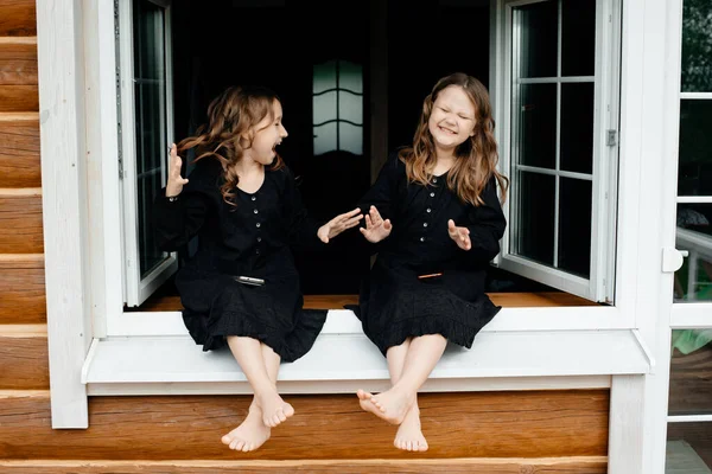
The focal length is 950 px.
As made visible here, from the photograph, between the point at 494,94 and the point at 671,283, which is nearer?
the point at 671,283

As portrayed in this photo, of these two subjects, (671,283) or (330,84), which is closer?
(671,283)

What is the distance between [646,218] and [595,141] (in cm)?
31

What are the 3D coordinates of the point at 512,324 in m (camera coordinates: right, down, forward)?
(0.52, 0.29, 3.13)

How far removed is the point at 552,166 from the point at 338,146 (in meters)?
4.12

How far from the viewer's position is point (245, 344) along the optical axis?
2.79 metres

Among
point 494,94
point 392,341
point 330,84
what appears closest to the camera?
point 392,341

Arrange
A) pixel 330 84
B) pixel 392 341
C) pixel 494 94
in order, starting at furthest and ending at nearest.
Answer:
1. pixel 330 84
2. pixel 494 94
3. pixel 392 341

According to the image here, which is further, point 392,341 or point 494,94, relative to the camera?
point 494,94

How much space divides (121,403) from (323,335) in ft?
2.23

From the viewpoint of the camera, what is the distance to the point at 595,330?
3.12 m

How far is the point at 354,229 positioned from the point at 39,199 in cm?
423

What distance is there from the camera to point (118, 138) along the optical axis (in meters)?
3.02

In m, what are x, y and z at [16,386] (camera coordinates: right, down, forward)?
(-1.09, 0.48, 3.04)

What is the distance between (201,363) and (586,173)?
1462mm

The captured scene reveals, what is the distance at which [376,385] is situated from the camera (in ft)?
9.78

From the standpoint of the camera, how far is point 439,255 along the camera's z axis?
3.18 m

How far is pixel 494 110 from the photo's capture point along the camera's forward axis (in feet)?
12.9

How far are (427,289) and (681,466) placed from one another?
1.15 m

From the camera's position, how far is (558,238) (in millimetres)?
3477

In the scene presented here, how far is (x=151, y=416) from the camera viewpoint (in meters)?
3.04

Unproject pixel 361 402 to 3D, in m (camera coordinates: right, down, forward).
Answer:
(0.01, 0.45, 2.60)

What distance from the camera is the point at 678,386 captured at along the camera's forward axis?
322 centimetres
